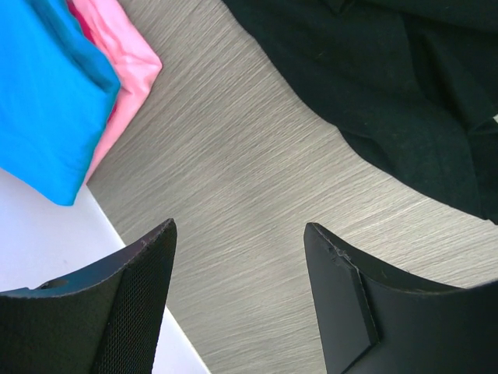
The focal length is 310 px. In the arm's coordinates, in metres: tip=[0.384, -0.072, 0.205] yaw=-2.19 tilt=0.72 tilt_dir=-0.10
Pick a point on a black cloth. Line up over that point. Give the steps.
Black cloth: pixel (398, 72)
Going straight down, the gripper lands at: (316, 161)
Offset right in the image ≈ 0.068 m
Offset up in the image ≈ 0.084 m
Image right, in the arm's axes = (cos(yaw), sin(yaw)) = (cos(-2.19), sin(-2.19)) = (-0.580, -0.814)
Image up, in the arm's axes = (-sin(yaw), cos(yaw)) = (0.814, -0.580)
Move = offset right × image right + offset up × image up = 0.068 × (-0.580, -0.814) + 0.084 × (0.814, -0.580) = (0.029, -0.104) m
Goal = tip + move = (0.384, -0.072) + (0.029, -0.104) = (0.413, -0.176) m
Length of the move = √(0.029² + (-0.104)²) = 0.108 m
Lined up already (within 0.02 m)? 0.108 ≥ 0.02, so no
